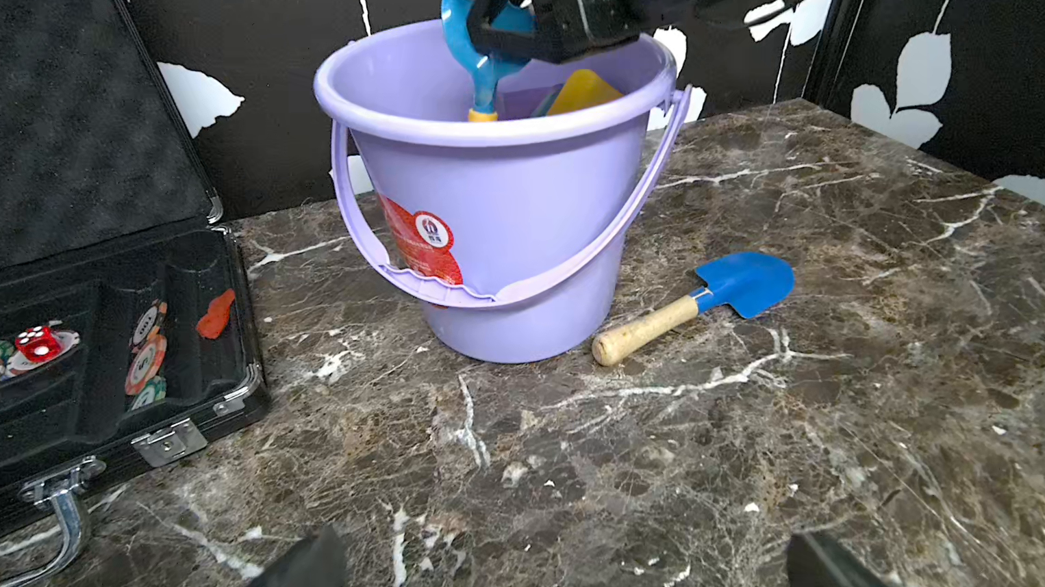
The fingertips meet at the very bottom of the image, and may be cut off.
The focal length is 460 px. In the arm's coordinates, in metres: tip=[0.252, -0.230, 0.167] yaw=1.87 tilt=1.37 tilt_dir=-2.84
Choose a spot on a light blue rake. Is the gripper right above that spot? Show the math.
Light blue rake: pixel (455, 1)
Spot straight below the gripper: below the image
Error right in the image ≈ -0.057 m
Error up in the image ≈ 0.239 m
Image right, in the arm's axes = (cos(yaw), sin(yaw)) = (cos(1.87), sin(1.87)) = (-0.295, 0.956)
Image up, in the arm's axes = (-sin(yaw), cos(yaw)) = (-0.956, -0.295)
Move = error right * image right + error up * image up = -0.057 * (-0.295, 0.956) + 0.239 * (-0.956, -0.295) = (-0.212, -0.125) m
Goal = tip + move = (0.252, -0.230) + (-0.212, -0.125) = (0.040, -0.355) m
Length of the move = sqrt((-0.212)^2 + (-0.125)^2) = 0.246 m
Lined up (within 0.02 m)? 0.246 >= 0.02, so no
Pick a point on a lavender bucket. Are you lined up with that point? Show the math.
Lavender bucket: pixel (506, 234)
Spot straight below the gripper: below the image
Error right in the image ≈ -0.030 m
Error up in the image ≈ 0.168 m
Image right, in the arm's axes = (cos(yaw), sin(yaw)) = (cos(1.87), sin(1.87)) = (-0.295, 0.956)
Image up, in the arm's axes = (-sin(yaw), cos(yaw)) = (-0.956, -0.295)
Move = error right * image right + error up * image up = -0.030 * (-0.295, 0.956) + 0.168 * (-0.956, -0.295) = (-0.152, -0.078) m
Goal = tip + move = (0.252, -0.230) + (-0.152, -0.078) = (0.100, -0.308) m
Length of the move = sqrt((-0.152)^2 + (-0.078)^2) = 0.171 m
Lined up (within 0.02 m)? 0.171 >= 0.02, so no
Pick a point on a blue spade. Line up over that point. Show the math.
Blue spade: pixel (741, 284)
Spot straight below the gripper: below the image
Error right in the image ≈ 0.151 m
Error up in the image ≈ 0.260 m
Image right, in the arm's axes = (cos(yaw), sin(yaw)) = (cos(1.87), sin(1.87)) = (-0.295, 0.956)
Image up, in the arm's axes = (-sin(yaw), cos(yaw)) = (-0.956, -0.295)
Move = error right * image right + error up * image up = 0.151 * (-0.295, 0.956) + 0.260 * (-0.956, -0.295) = (-0.293, 0.068) m
Goal = tip + move = (0.252, -0.230) + (-0.293, 0.068) = (-0.041, -0.162) m
Length of the move = sqrt((-0.293)^2 + 0.068^2) = 0.301 m
Lined up before moving (within 0.02 m)? 0.301 >= 0.02, so no
